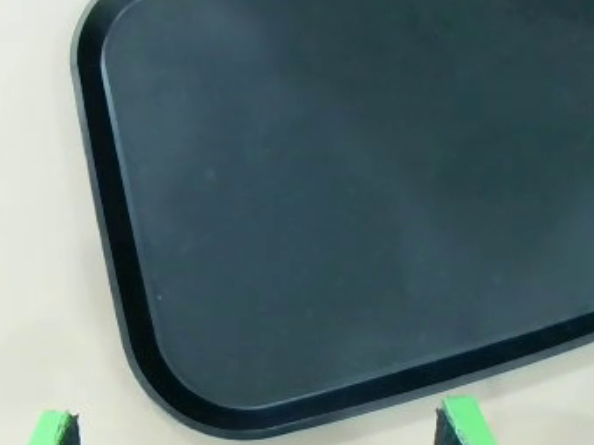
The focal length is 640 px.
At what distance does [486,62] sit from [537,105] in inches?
1.45

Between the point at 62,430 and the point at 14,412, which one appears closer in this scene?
the point at 62,430

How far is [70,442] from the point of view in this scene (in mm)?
123

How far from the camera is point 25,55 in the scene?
34.1cm

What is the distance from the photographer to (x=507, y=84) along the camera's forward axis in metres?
0.33

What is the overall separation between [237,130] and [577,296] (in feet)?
0.64

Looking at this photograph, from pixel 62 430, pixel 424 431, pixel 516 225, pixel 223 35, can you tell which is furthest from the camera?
pixel 223 35

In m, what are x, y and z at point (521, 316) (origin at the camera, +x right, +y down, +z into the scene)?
(0.112, 0.046, 0.302)

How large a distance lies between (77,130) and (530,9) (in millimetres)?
268

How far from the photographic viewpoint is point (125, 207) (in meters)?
0.31

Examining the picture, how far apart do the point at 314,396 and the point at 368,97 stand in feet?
0.51

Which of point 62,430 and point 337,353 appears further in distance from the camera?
point 337,353

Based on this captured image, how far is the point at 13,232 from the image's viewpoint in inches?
12.42

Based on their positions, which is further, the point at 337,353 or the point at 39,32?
the point at 39,32

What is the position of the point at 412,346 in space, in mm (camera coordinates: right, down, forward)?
(56, 59, 298)

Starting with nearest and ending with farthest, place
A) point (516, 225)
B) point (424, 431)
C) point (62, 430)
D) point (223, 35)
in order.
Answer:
1. point (62, 430)
2. point (424, 431)
3. point (516, 225)
4. point (223, 35)

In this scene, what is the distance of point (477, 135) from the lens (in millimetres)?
324

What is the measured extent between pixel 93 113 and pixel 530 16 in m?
0.25

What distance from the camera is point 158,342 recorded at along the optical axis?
29.8 cm

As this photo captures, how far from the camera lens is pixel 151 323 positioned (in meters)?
0.30

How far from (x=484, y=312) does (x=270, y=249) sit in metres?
0.11

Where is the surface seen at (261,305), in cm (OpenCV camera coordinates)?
(-1.7, 4.0, 30.3)

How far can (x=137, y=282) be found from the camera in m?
0.30
